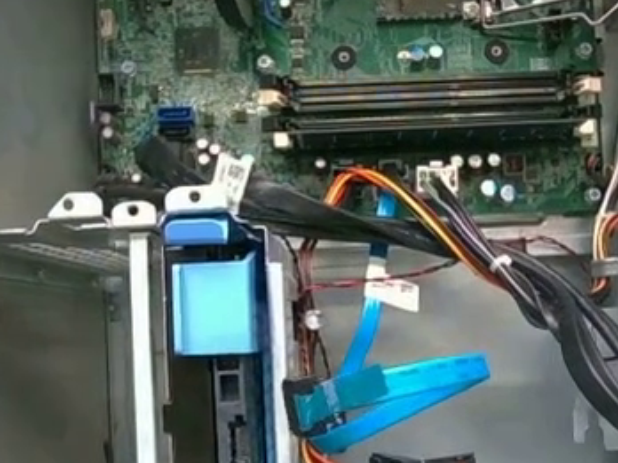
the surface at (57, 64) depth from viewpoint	12.3 in
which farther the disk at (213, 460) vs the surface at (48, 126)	The surface at (48, 126)
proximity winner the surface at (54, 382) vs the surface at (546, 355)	The surface at (54, 382)
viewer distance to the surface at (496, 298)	13.9 in
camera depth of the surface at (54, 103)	11.9 in
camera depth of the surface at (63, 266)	11.8 in
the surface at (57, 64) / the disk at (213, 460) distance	7.5 in
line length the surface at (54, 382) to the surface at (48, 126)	4.0 in
